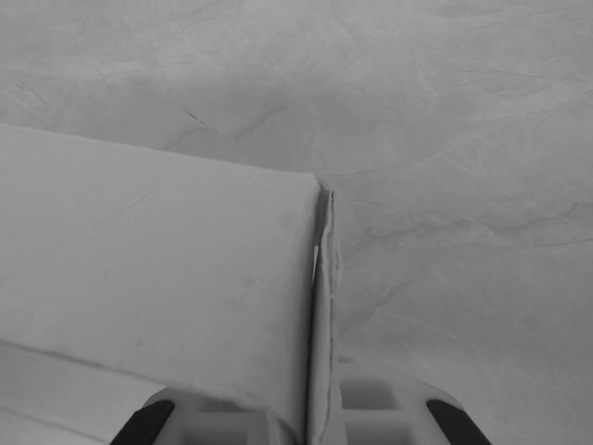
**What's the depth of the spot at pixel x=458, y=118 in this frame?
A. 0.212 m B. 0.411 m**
A

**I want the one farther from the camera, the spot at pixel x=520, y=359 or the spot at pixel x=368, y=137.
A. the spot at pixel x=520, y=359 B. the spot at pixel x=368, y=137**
B

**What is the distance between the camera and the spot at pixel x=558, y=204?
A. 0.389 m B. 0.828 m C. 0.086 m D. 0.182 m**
D

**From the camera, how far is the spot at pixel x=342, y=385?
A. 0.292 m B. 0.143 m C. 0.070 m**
C

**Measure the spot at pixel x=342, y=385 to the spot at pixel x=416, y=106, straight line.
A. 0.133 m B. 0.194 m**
B

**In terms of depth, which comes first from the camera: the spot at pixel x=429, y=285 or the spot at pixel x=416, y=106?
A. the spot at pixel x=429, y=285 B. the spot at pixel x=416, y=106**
A

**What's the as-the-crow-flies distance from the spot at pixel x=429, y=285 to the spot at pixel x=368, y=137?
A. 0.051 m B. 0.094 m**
B

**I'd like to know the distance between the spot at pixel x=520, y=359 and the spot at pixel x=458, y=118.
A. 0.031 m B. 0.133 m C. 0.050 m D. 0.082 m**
B

